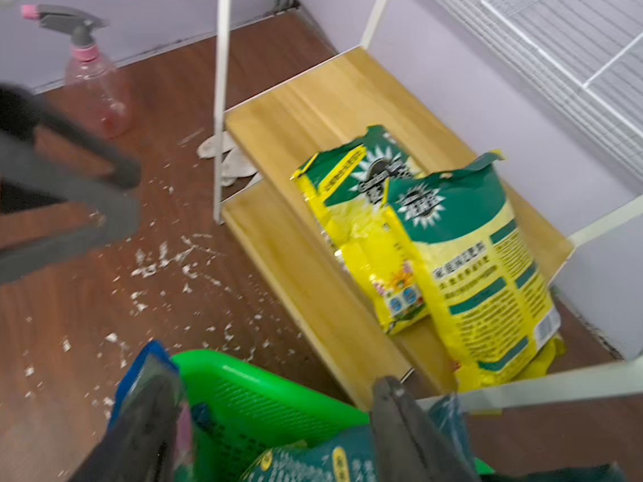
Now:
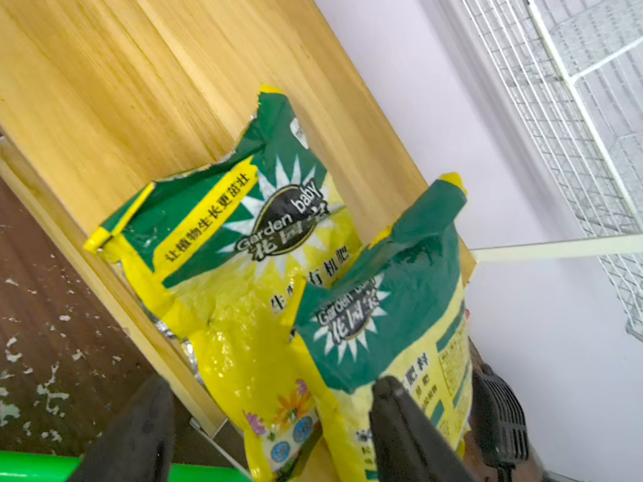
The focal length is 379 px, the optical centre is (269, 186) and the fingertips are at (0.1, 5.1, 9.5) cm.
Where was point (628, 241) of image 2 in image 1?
out of view
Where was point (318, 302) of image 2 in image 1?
[398, 192]
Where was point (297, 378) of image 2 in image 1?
[401, 262]
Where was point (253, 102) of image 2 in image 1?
[364, 131]
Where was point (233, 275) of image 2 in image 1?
[360, 210]
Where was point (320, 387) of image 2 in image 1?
[408, 243]
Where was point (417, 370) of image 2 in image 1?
[477, 250]
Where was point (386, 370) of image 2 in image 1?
[451, 243]
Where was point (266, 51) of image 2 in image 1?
[373, 113]
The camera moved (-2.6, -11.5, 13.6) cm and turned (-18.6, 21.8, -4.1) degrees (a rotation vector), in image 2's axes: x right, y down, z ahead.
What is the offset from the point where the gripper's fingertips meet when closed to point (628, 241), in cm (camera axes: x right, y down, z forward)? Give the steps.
In image 1: out of view, so can't triangulate
Depth by eye: about 21.3 cm
Right of the camera: about 20.2 cm
Down from the camera: about 2.9 cm
Offset = (right, down, depth) - fingertips = (20.2, 2.9, 21.3) - (0.1, 5.1, 9.5) = (20.1, -2.2, 11.8) cm
Between the fingers? no
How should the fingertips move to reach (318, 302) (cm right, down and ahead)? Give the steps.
In image 1: (398, 192)
Lens distortion: small
Corrected for the turn = (398, 192) rotated by (18.6, -21.8, 4.1) degrees = (254, 71)
Parallax in y = 71 - 302 = -231 px
Pixels from centre = 71 - 186 = -115 px
Depth = (focal length * move down - pixels from centre * move ahead) / parallax = (379 * (-11.5) - (-115) * 13.6) / (-231) = (-4358.5 - (-1564)) / (-231) = -2794.5 / (-231) = 12.1 cm
Right of the camera: about 1.6 cm
Down from the camera: about 3.5 cm
Offset = (right, down, depth) - fingertips = (1.6, 3.5, 12.1) - (0.1, 5.1, 9.5) = (1.5, -1.6, 2.6) cm
Between the fingers? no
